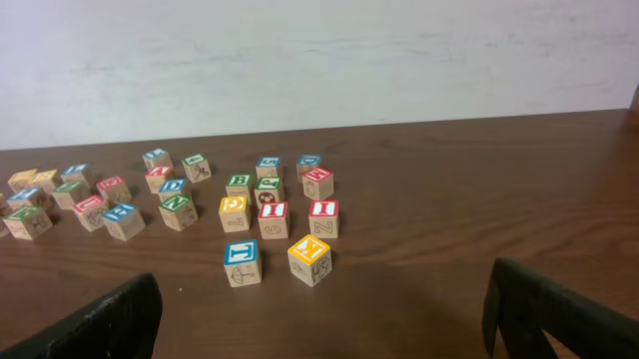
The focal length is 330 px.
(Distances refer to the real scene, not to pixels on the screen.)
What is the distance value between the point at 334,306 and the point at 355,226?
109mm

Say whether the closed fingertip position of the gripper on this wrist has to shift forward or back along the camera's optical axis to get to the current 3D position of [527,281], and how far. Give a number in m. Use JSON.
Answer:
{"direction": "back", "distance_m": 0.017}

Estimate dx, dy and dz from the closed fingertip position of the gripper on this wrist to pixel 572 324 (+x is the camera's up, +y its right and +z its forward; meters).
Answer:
(0.005, 0.052, -0.030)

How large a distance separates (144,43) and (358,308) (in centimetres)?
54.7

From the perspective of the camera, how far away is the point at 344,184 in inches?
17.77

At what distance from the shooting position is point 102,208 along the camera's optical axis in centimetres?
40.2

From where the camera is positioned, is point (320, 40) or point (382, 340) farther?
point (320, 40)

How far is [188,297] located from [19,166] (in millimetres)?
520

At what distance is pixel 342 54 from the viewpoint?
1.827ft

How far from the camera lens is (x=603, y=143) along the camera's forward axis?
0.497m

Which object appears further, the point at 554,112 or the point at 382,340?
the point at 554,112

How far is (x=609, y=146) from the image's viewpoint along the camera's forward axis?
48.6 cm

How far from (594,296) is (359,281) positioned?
19.8 centimetres

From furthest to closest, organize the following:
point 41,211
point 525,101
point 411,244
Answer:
point 525,101 → point 41,211 → point 411,244

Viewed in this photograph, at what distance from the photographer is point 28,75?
1.899ft

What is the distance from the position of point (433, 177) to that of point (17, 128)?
781 millimetres

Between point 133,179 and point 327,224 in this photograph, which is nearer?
point 327,224

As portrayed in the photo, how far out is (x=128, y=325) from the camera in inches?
3.10

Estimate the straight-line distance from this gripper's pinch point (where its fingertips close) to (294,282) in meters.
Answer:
0.227

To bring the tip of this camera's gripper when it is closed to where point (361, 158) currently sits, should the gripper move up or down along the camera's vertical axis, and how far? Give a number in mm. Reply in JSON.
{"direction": "up", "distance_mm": 67}

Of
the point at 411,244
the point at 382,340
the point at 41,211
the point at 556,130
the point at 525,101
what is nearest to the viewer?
the point at 382,340

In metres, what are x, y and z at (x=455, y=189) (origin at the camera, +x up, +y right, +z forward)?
(-0.015, 0.181, 0.420)

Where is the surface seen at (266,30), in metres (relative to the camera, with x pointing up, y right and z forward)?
(0.246, -0.084, 0.537)

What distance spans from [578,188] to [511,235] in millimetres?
144

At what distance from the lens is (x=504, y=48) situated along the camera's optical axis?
1.810 ft

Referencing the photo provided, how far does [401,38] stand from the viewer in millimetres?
544

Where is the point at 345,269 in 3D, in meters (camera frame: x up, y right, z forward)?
(-0.090, 0.029, 0.319)
